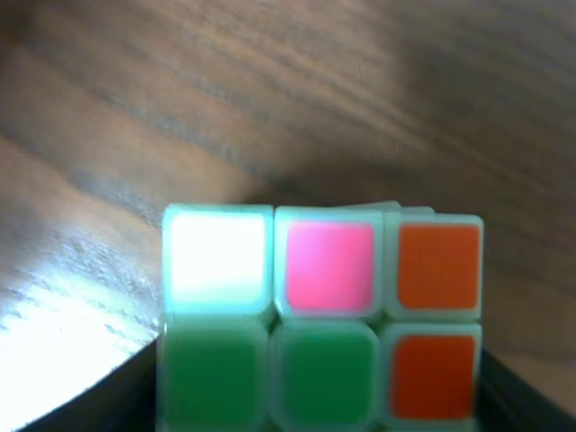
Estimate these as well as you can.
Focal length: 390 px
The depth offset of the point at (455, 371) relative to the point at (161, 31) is -5.3 centimeters.
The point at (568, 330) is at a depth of 13.2 centimeters.
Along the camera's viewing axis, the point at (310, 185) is 12.5 centimeters out.
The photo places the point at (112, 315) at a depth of 12.0 centimeters.
